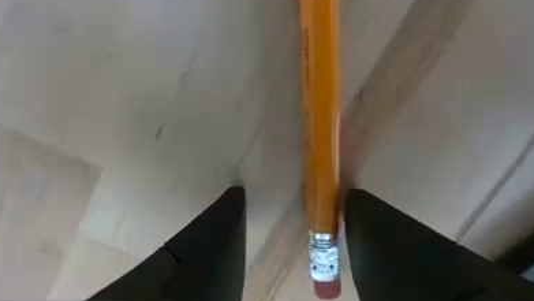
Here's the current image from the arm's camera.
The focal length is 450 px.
(1) To center the orange pencil on the gripper's axis, what sideways and vertical motion is required? [meters] Roughly is fine. Tell me briefly.
Solution: Move the gripper 0.00 m to the right and 0.04 m up.
